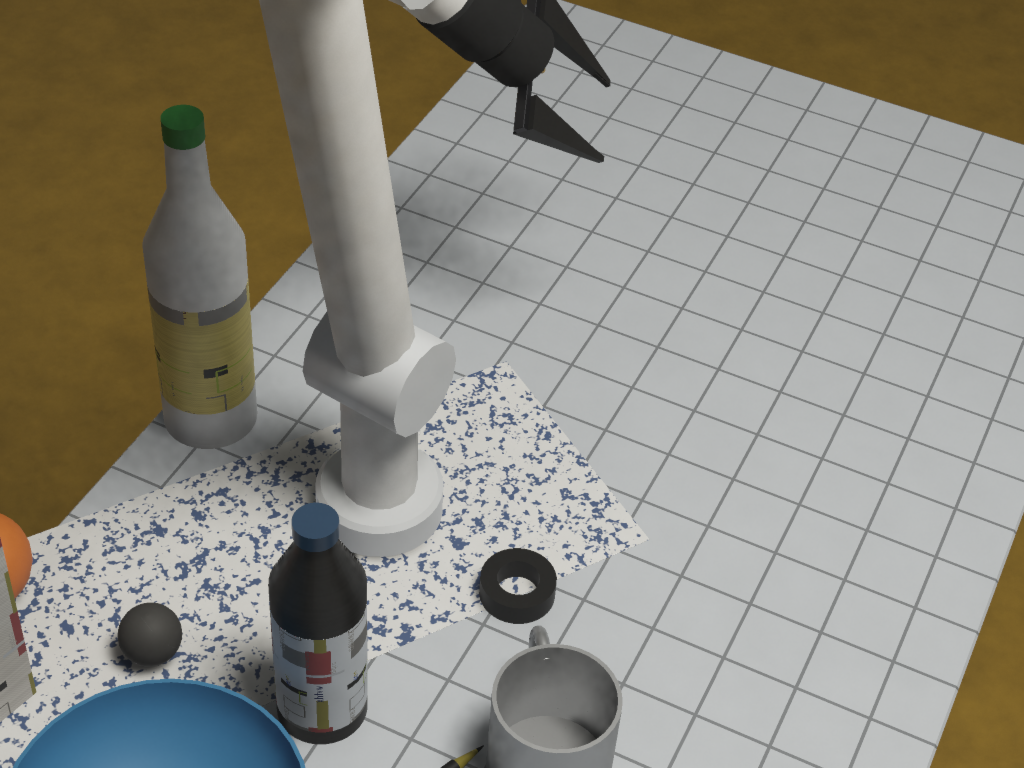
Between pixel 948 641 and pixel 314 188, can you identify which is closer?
pixel 314 188

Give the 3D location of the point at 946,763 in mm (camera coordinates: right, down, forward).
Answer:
(496, 433, 2009)

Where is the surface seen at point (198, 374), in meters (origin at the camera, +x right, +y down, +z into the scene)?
(-0.242, -0.007, 1.360)

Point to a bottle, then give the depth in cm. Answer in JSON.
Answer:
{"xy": [319, 631], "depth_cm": 113.7}

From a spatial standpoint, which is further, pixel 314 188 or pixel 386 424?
pixel 386 424

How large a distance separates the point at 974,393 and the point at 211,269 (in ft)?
2.175

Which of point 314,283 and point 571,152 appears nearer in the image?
point 571,152

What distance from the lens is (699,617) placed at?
1.326 meters

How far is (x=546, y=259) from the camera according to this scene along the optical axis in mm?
1607

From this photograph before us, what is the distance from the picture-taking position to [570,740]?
4.063 ft

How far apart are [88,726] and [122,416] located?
1.172 metres

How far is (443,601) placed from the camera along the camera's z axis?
1.324 m

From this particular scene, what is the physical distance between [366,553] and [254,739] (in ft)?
0.649

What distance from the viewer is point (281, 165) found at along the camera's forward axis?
2.712 metres

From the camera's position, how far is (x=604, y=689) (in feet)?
3.926

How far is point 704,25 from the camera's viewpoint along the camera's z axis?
10.000ft

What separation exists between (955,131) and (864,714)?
2.410ft

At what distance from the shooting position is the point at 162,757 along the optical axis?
1202 mm
